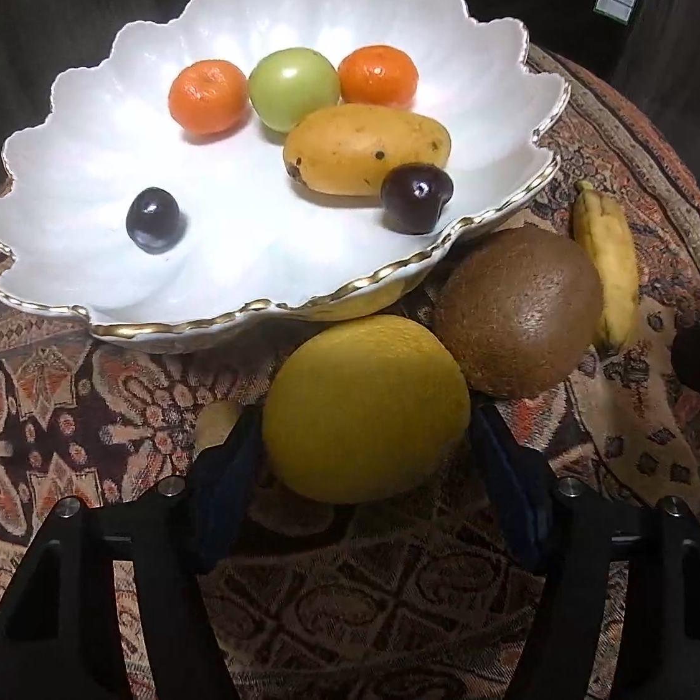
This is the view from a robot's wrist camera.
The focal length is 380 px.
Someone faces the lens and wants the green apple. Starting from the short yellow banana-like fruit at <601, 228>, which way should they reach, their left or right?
right
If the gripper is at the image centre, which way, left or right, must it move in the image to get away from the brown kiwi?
left
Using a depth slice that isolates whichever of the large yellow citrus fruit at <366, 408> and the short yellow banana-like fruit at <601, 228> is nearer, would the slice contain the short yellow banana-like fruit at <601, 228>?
no
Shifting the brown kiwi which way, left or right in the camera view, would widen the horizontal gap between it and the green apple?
right
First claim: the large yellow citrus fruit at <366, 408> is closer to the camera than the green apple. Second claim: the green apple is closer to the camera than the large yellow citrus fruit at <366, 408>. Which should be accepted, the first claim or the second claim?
the first claim
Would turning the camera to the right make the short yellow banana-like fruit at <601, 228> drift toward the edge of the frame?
no
